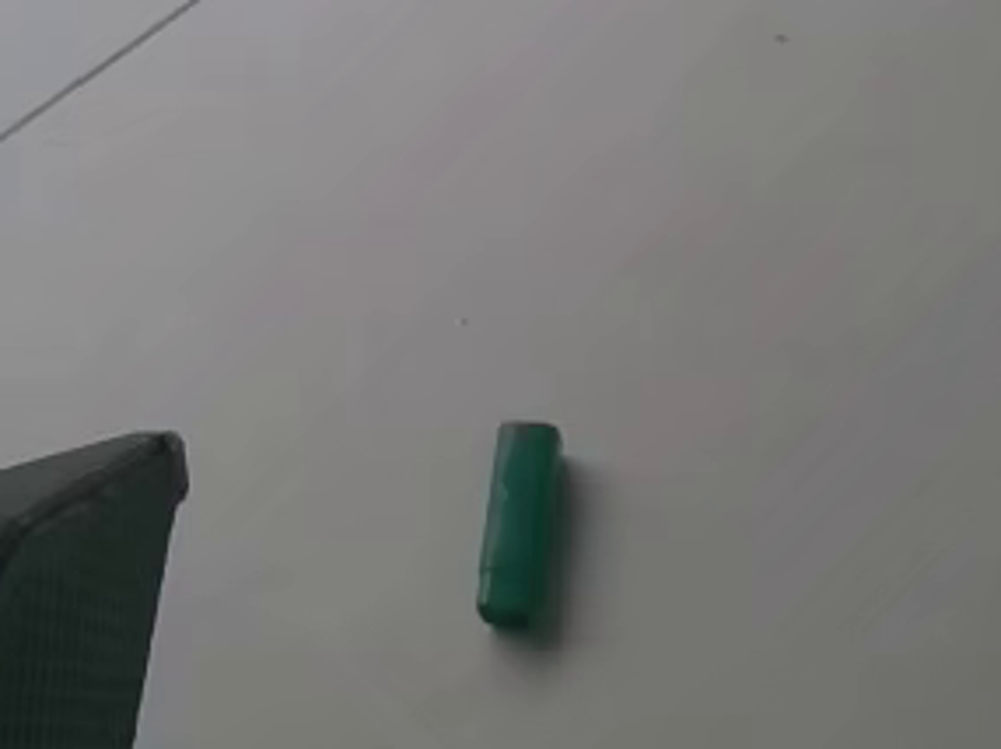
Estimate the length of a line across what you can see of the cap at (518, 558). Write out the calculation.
Physical size ~ 3.2 cm
Opposite edges: (509, 631), (535, 423)
Size in pixels = sqrt((535 - 509)**2 + (631 - 423)**2) = 210 px
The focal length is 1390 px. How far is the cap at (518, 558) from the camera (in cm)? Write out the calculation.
Distance = focal length * physical size / size in pixels = 1390 * 3.2 / 210 = 21.2 cm
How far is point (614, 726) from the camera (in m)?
0.193
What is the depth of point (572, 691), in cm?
19.7
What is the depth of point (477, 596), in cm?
20.3
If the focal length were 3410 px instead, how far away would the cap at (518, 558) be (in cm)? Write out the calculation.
Distance = focal length * physical size / size in pixels = 3410 * 3.2 / 210 = 52.0 cm
